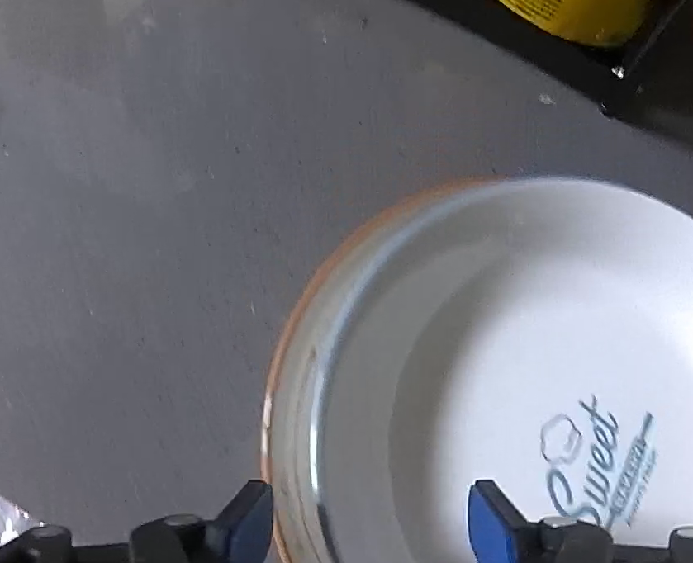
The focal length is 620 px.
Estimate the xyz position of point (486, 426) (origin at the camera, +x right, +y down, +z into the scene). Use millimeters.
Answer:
(44, 46, 188)

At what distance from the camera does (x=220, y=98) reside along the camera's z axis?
27.3 centimetres

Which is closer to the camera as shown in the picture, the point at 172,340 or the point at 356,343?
the point at 356,343

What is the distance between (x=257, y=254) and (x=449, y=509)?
0.417 ft

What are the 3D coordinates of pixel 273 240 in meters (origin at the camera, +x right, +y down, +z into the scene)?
(-0.030, -0.017, 0.250)

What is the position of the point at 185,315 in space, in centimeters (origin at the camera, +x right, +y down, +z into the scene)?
(-6.3, 1.3, 23.3)

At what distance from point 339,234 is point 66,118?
0.459ft

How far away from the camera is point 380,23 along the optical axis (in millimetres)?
308

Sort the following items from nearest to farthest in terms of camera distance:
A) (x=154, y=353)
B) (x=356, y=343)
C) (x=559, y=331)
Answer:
(x=356, y=343) → (x=559, y=331) → (x=154, y=353)

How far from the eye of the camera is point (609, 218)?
0.212m

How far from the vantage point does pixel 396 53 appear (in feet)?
0.987

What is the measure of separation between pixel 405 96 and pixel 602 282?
0.444 ft

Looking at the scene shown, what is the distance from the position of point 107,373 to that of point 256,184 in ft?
0.328

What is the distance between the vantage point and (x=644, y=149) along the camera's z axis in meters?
0.309

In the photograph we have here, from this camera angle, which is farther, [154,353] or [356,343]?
[154,353]

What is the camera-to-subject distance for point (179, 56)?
0.280 meters

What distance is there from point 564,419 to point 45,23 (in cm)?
31.0

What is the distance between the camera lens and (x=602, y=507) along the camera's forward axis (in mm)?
183

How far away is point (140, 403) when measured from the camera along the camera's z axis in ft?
0.714

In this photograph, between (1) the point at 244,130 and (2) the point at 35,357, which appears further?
(1) the point at 244,130

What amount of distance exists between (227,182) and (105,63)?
9.6 cm

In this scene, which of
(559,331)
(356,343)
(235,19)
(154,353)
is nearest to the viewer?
(356,343)

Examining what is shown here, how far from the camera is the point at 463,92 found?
298 millimetres
